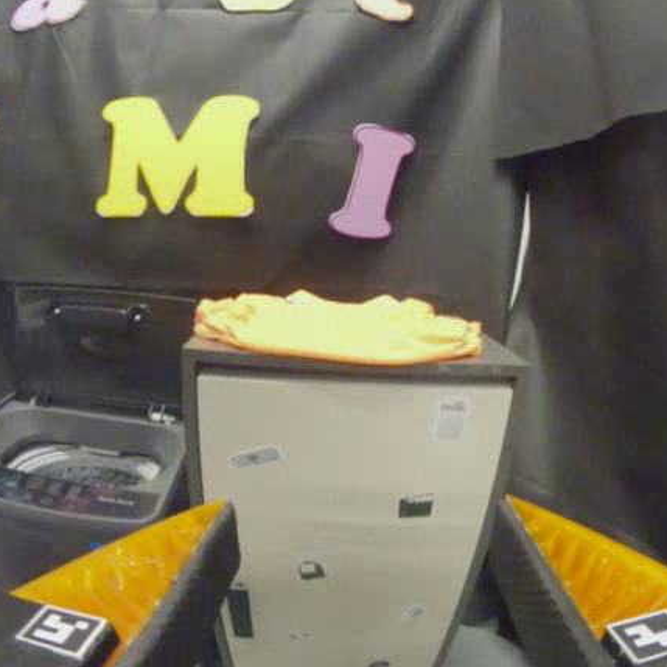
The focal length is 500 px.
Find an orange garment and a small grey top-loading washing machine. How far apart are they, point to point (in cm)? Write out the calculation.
Orange garment: at (336, 327), depth ≈ 59.4 cm
Small grey top-loading washing machine: at (61, 490), depth ≈ 55.0 cm
Difference across the image ≈ 47.1 cm
Depth difference = 59.4 - 55.0 = 4.4 cm
Distance = sqrt(difference across the image^2 + depth difference^2) = sqrt(47.1^2 + 4.4^2) = 47.3 cm
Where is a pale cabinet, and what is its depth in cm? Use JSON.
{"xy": [347, 524], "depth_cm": 57.5}
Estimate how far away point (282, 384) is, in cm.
51.6
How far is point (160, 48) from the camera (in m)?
0.92
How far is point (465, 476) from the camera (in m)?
0.58
